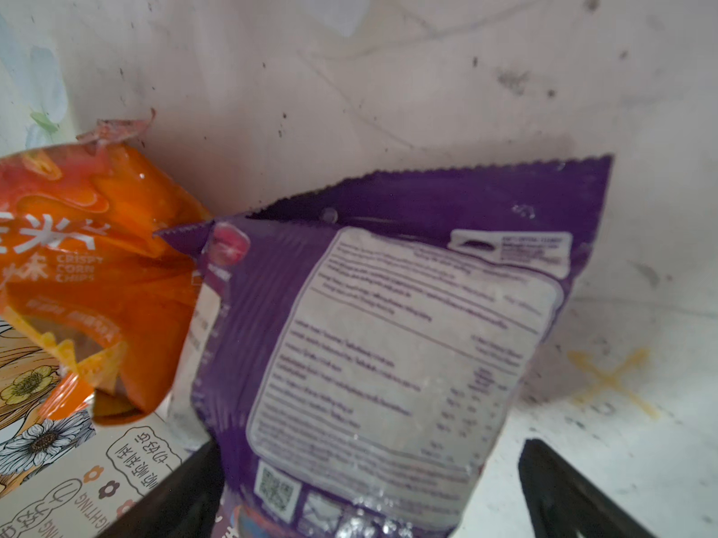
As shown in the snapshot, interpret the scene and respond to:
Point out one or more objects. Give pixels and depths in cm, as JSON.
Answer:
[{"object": "orange packet", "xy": [81, 279], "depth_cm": 11.4}, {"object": "purple packet", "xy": [394, 326], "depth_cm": 6.9}]

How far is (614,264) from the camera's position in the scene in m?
0.073

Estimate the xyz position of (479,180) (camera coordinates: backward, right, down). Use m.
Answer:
(-0.080, 0.032, -0.022)

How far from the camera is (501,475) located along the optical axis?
115 millimetres

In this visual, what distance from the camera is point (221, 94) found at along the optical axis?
0.393ft

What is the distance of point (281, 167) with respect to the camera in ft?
0.384

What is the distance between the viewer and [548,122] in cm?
7.0

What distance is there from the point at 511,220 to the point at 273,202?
0.294 feet

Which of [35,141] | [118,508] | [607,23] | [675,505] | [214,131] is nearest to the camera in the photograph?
[607,23]

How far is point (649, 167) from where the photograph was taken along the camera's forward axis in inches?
2.51

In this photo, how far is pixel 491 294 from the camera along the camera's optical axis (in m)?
0.067

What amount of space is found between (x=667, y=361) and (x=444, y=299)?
0.206 ft

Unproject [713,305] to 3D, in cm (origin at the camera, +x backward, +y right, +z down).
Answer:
(-6.5, 8.2, 0.8)

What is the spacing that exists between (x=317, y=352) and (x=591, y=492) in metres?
0.069

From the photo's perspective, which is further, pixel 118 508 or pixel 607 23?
pixel 118 508

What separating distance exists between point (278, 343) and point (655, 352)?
3.83 inches

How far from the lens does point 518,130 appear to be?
7.4cm

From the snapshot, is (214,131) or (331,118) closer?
(331,118)
